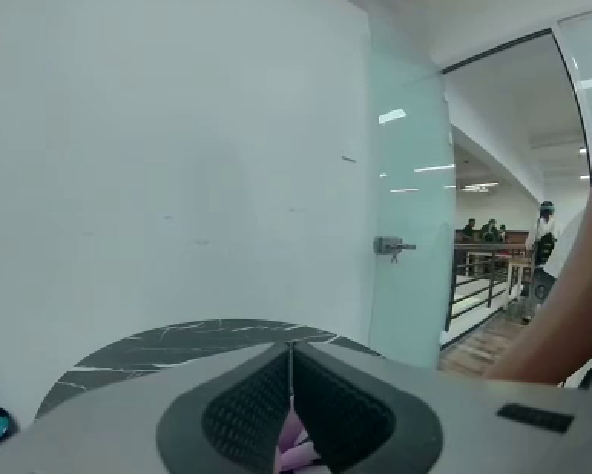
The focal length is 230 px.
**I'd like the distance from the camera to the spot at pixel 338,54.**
96 cm.

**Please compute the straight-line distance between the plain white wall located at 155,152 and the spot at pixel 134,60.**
38 cm.

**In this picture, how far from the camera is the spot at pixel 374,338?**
109 cm.

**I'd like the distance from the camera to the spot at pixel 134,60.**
61 cm.

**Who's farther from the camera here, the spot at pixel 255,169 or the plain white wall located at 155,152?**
The spot at pixel 255,169.

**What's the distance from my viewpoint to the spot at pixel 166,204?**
72 cm.

